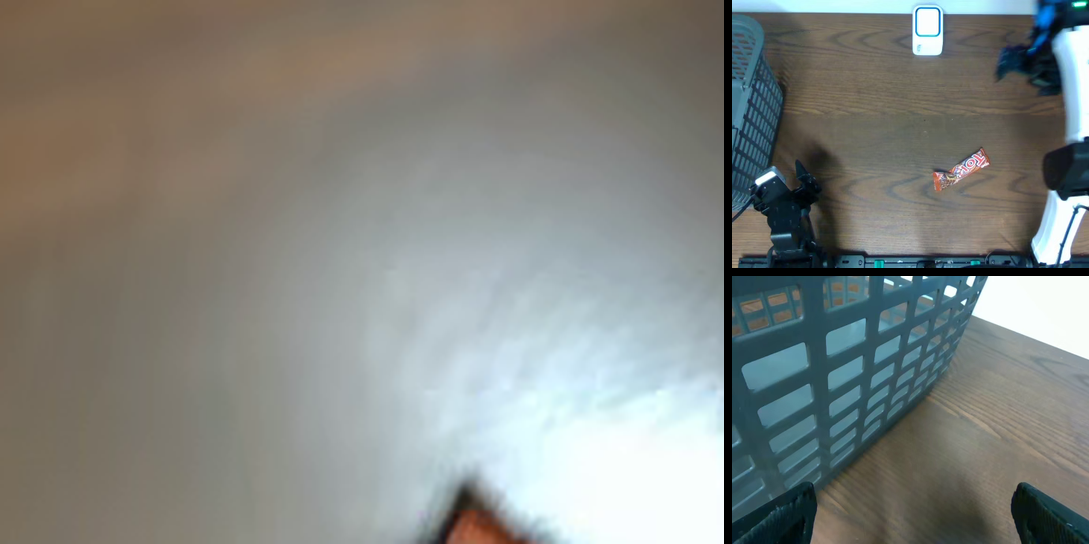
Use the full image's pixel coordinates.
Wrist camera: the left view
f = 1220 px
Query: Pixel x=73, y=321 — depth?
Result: 31.4cm.
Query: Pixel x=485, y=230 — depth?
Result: 28.6cm.
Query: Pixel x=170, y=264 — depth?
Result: 30.3cm.
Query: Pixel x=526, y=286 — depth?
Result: 28.9cm.
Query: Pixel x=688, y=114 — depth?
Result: 26.7cm.
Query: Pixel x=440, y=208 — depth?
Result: 28.5cm.
